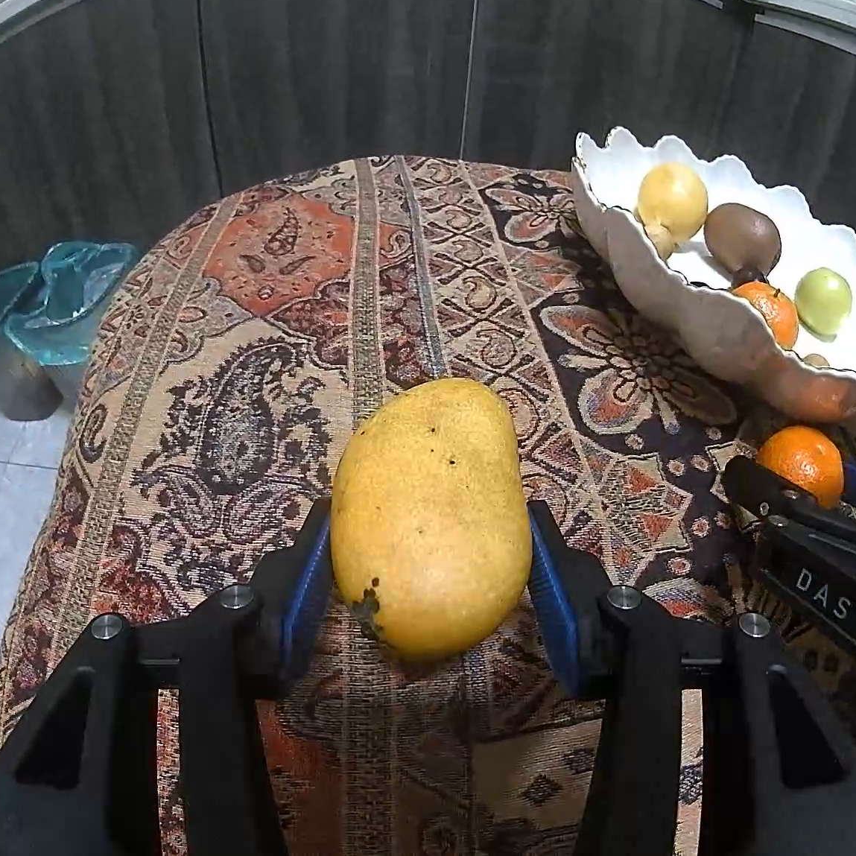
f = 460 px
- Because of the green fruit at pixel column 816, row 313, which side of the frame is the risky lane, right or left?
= right
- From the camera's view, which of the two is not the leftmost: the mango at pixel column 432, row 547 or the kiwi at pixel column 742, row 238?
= the kiwi
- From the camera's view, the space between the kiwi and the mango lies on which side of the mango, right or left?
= right
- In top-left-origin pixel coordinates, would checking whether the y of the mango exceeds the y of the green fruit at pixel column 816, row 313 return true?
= yes
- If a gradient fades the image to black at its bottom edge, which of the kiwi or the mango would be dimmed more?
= the mango
